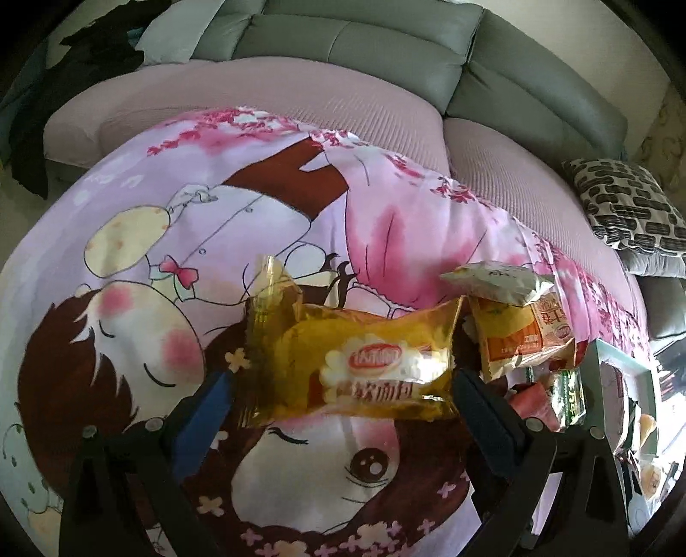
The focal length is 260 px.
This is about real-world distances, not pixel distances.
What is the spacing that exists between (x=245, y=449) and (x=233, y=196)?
15.2 cm

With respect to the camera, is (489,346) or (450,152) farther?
(450,152)

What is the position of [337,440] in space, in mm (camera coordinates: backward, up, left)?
(-111, -69, 2)

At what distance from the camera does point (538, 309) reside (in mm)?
144

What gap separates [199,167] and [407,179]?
191mm

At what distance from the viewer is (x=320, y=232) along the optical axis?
0.533ft

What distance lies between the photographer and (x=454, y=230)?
0.686ft

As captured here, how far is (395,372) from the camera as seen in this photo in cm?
8.9

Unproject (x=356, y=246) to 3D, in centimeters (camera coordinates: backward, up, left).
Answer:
(-16.6, 3.1, -0.9)

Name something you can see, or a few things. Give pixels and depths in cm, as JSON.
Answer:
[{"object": "yellow bread packet", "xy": [360, 356], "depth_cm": 8.9}, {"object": "cartoon bedsheet", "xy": [172, 240], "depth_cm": 13.1}]

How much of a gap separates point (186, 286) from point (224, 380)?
0.060m

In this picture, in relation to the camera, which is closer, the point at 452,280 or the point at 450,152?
the point at 452,280

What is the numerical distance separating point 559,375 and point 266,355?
0.659 ft

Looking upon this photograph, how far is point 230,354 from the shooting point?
0.387ft

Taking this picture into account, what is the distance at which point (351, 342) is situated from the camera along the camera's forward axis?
0.298 feet

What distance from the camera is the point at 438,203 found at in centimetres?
22.5

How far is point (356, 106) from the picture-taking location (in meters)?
0.355

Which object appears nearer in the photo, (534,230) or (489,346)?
(489,346)
